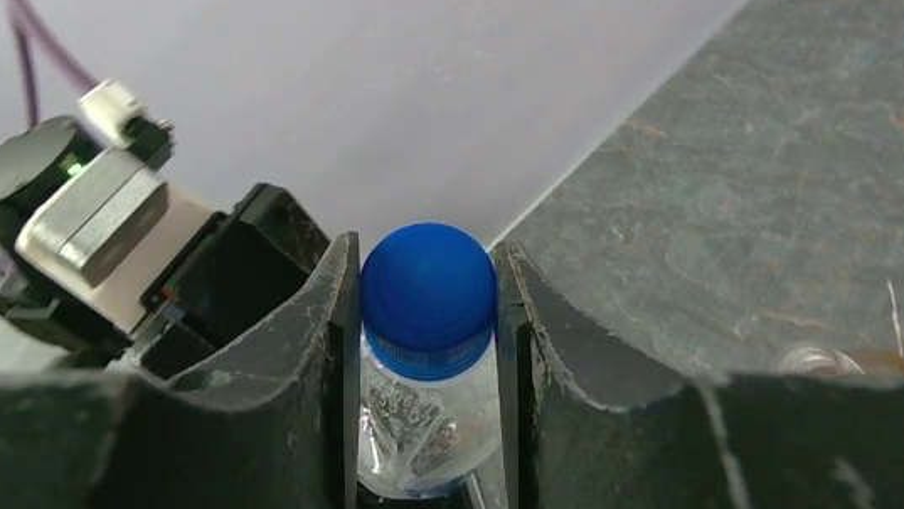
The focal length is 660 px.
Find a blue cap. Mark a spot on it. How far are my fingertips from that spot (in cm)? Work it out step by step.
Where the fingertips would meet: at (432, 252), depth ≈ 14.9 cm
Blue cap: at (428, 277), depth ≈ 12.9 cm
Forward = object depth − fingertip depth = 12.9 − 14.9 = -2.0 cm
Right of the fingertips ≈ 0.0 cm
Down from the fingertips ≈ 0.3 cm
Straight-line distance = √(forward² + right² + down²) = √((-2.0)² + 0.0² + 0.3²) = 2.0 cm
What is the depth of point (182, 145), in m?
0.714
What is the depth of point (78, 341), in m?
0.350
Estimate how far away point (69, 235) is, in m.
0.222
